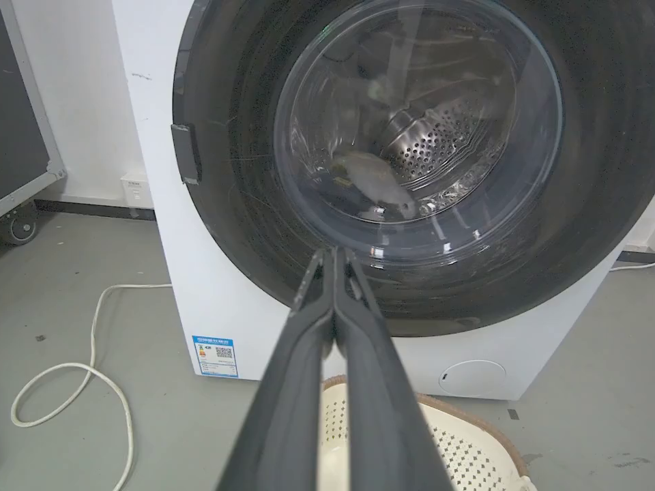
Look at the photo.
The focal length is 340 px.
Comparing how far the steel drum near [437, 136] and the surface at [197, 399] are from the camera, the nearer is the steel drum near [437, 136].
The picture puts the surface at [576, 24] at a depth of 10.5 inches.
In camera coordinates, the surface at [460, 318] has a depth of 17.1 inches.
